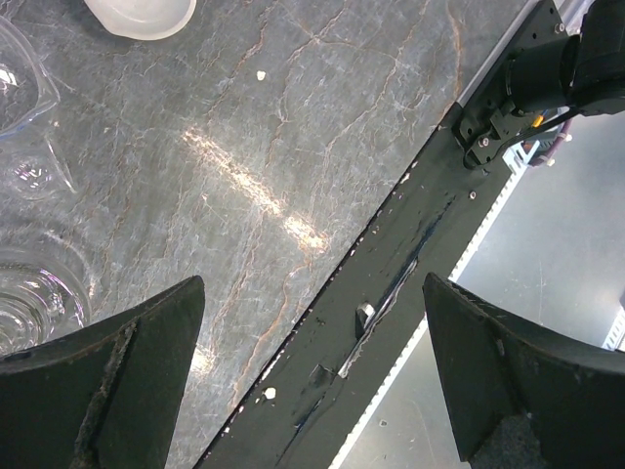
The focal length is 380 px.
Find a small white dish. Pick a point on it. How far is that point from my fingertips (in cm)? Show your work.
Where the fingertips would meet: at (313, 284), depth ≈ 14.9 cm
Small white dish: at (146, 20), depth ≈ 22.7 cm
Forward = object depth - fingertip depth = 22.7 - 14.9 = 7.8 cm
Right of the fingertips ≈ -10.1 cm
Down from the fingertips ≈ -14.8 cm
Distance = √(forward² + right² + down²) = √(7.8² + (-10.1)² + (-14.8)²) = 19.5 cm
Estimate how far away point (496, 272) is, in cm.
43.4
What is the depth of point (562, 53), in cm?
33.8
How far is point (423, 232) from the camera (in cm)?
37.4
